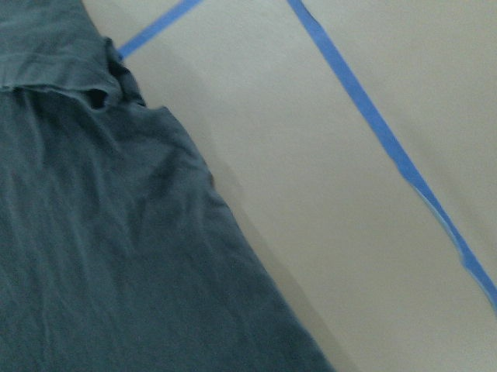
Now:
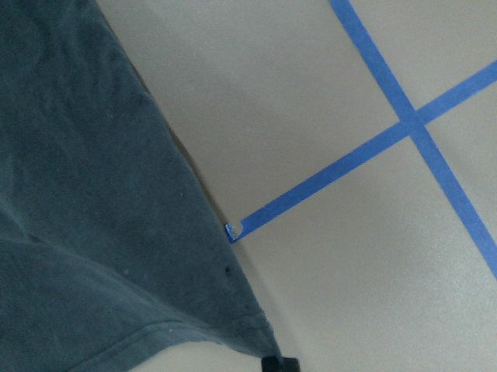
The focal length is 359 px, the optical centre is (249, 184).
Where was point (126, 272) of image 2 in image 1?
out of view
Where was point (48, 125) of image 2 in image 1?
out of view
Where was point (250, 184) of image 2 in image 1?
out of view
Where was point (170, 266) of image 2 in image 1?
out of view
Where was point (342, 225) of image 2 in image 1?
out of view
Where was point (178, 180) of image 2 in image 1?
out of view
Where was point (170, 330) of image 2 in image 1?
out of view
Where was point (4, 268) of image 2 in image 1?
out of view
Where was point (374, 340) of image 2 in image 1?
out of view
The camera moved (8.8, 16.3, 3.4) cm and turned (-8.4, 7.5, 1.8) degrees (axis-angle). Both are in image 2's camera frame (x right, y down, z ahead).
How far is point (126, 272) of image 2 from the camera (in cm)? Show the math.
In image 1: out of view, so can't triangulate
Estimated depth ~ 21.4 cm
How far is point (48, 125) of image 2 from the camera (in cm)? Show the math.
In image 1: out of view, so can't triangulate
Estimated depth ~ 22.1 cm
